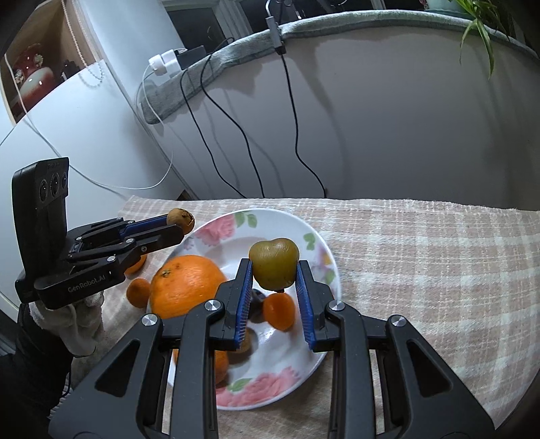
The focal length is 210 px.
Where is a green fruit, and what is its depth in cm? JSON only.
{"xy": [274, 258], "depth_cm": 11.4}
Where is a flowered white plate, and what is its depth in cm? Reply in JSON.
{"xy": [280, 362], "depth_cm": 11.3}
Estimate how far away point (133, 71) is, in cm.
39.5
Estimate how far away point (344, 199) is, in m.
0.450
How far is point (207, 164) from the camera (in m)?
0.529
